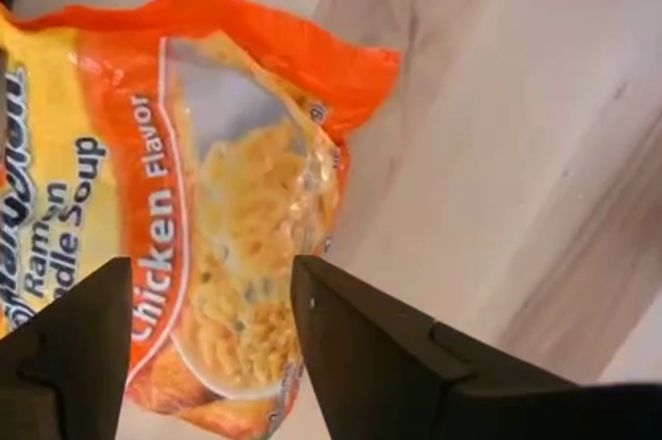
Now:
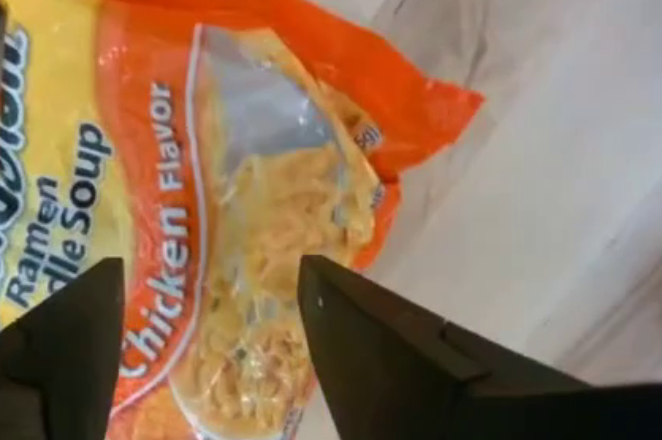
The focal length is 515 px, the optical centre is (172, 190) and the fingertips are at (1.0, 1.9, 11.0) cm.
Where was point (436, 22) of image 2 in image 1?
[370, 7]
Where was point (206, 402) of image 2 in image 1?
[209, 361]
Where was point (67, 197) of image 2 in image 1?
[72, 196]
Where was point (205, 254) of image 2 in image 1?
[191, 230]
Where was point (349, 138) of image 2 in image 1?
[303, 114]
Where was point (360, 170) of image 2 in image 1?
[318, 139]
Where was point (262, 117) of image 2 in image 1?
[225, 108]
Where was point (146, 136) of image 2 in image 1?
[134, 137]
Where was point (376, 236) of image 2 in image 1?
[341, 193]
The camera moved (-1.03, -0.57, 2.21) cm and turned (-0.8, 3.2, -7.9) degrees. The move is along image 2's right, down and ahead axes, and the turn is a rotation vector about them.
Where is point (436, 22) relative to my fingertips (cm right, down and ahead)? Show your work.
Match in image 1: (370, 7)
Lens distortion: small
With the camera's turn undone = (370, 7) rotated by (0.8, -3.2, 7.9) degrees = (362, 29)
Shift in x = 362 - 436 = -74 px
Pixels from centre = 362 - 172 = 190 px
Depth = (focal length * move right - pixels from centre * move ahead) / shift = (515 * (-1.03) - 190 * 2.21) / (-74) = (-530.45 - 419.9) / (-74) = -950.35 / (-74) = 12.8 cm
Right of the camera = (x - centre x) * depth / focal length = (436 - 172) * 12.8 / 515 = 6.6 cm
Down from the camera = (y - centre y) * depth / focal length = (22 - 190) * 12.8 / 515 = -4.2 cm
Offset = (right, down, depth) - fingertips = (6.6, -4.2, 12.8) - (1.0, 1.9, 11.0) = (5.6, -6.1, 1.8) cm
Between the fingers? no
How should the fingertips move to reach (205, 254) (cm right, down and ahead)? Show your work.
Match in image 1: (191, 230)
Lens distortion: small
With the camera's turn undone = (191, 230) rotated by (0.8, -3.2, 7.9) degrees = (157, 223)
Shift in x = 157 - 205 = -48 px
Pixels from centre = 157 - 172 = -15 px
Depth = (focal length * move right - pixels from centre * move ahead) / shift = (515 * (-1.03) - (-15) * 2.21) / (-48) = (-530.45 - (-33.15)) / (-48) = -497.3 / (-48) = 10.4 cm
Right of the camera = (x - centre x) * depth / focal length = (205 - 172) * 10.4 / 515 = 0.7 cm
Down from the camera = (y - centre y) * depth / focal length = (254 - 190) * 10.4 / 515 = 1.3 cm
Offset = (right, down, depth) - fingertips = (0.7, 1.3, 10.4) - (1.0, 1.9, 11.0) = (-0.3, -0.6, -0.6) cm
Between the fingers? yes
